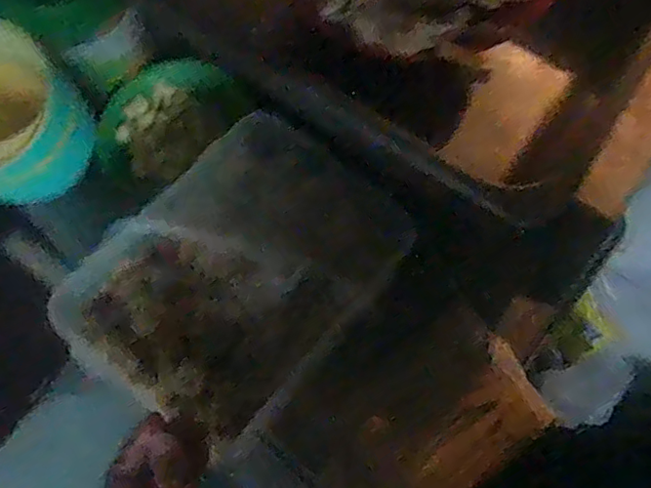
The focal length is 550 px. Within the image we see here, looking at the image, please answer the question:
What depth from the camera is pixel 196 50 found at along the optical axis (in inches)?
24.23

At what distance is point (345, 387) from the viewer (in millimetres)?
538

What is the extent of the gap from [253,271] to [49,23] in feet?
1.105

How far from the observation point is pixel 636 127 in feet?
1.451

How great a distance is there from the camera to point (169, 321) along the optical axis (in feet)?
1.695

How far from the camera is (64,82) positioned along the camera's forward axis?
58.2cm

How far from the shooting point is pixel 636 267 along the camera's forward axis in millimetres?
860

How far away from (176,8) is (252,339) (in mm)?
367

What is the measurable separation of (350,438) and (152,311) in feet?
0.736

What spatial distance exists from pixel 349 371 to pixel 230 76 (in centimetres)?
35.1

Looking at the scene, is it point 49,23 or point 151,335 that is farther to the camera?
point 49,23

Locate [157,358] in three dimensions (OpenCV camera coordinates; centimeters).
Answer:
(-15.5, 10.6, 50.7)

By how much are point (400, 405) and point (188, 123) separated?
39.0cm

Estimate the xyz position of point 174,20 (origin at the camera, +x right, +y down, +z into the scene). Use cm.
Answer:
(-16.6, -24.5, 60.3)

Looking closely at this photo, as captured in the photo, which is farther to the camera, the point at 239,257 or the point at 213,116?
the point at 213,116

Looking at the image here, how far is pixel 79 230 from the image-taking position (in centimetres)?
63.7

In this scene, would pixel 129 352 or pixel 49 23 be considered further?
pixel 49 23

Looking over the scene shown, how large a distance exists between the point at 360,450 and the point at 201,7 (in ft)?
1.611

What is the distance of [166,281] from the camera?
0.521 metres

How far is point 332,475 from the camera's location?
0.515 m

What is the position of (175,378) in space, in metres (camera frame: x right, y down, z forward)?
(-0.139, 0.124, 0.506)
